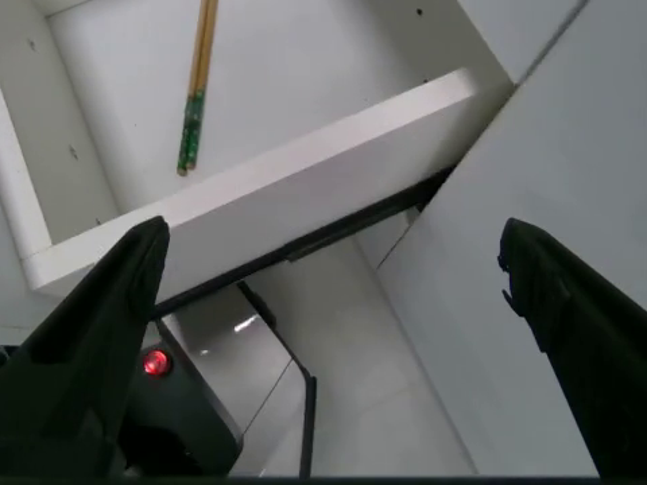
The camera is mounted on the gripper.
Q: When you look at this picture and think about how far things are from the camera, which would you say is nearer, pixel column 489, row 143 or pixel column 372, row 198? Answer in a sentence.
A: Measured from the camera, the closer of pixel column 489, row 143 and pixel column 372, row 198 is pixel column 489, row 143.
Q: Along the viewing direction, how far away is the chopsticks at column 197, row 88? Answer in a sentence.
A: The camera depth at the chopsticks at column 197, row 88 is 386 mm.
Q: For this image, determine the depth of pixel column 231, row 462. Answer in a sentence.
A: The camera sees pixel column 231, row 462 at a depth of 440 mm.
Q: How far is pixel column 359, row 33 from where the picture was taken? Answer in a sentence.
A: The distance between the lens and pixel column 359, row 33 is 384 mm.
